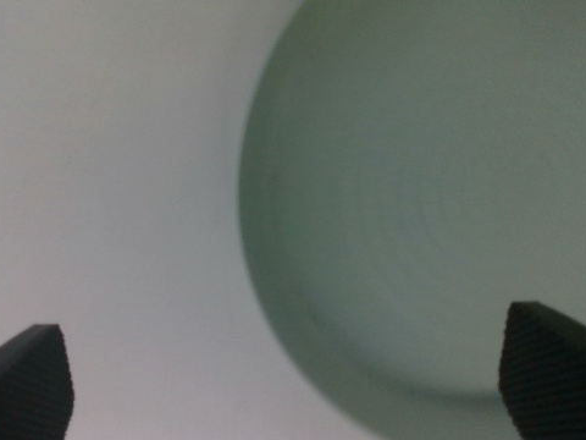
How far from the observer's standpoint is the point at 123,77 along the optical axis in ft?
0.602

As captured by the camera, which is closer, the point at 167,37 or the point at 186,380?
the point at 167,37

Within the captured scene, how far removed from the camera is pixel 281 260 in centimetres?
19.6

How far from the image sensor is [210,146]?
186 millimetres

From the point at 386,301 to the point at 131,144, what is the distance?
0.345 feet

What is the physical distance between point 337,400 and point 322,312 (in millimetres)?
35

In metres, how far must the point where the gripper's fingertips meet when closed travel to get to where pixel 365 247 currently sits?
0.084

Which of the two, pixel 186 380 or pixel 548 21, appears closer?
pixel 548 21

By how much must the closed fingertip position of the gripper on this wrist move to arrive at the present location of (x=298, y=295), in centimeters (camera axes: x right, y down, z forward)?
(0.4, -0.2, 8.0)

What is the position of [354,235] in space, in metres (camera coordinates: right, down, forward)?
(0.022, 0.005, 0.195)

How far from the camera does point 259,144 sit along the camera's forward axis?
18.9cm

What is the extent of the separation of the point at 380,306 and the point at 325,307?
0.064ft

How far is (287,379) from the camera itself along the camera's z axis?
0.672 ft

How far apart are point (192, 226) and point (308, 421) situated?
0.085 m

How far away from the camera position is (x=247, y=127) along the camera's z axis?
188mm

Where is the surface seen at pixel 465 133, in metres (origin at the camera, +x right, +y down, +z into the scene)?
(0.058, -0.029, 0.190)

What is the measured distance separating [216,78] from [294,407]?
122mm

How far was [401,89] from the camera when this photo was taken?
0.612ft

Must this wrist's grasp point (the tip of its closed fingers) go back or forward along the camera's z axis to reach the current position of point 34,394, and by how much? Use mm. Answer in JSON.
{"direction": "back", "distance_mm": 34}

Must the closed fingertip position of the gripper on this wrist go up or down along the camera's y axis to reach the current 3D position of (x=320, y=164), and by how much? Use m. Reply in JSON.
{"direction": "up", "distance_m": 0.048}

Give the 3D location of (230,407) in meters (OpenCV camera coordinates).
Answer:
(-0.024, 0.071, 0.208)

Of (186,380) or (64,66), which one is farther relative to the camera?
(186,380)

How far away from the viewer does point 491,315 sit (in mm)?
198

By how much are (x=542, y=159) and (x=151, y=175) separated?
0.133 metres

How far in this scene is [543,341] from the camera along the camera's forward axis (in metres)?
0.097
